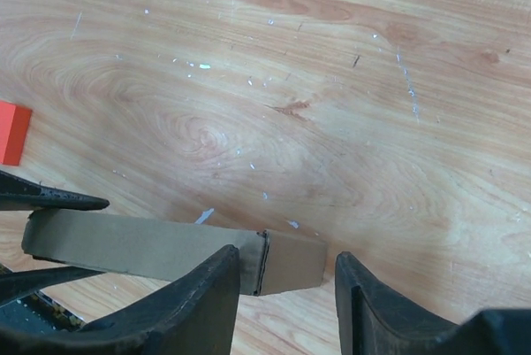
1. Is the small orange-red block at 10,123 farther from the camera than the box at 135,246? Answer farther if so, closer if not. Answer in JSON.
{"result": "farther"}
2. Someone wants to drag the box at 135,246 to the small orange-red block at 10,123. Do they drag it right or left in the picture? Answer in JSON.
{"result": "left"}
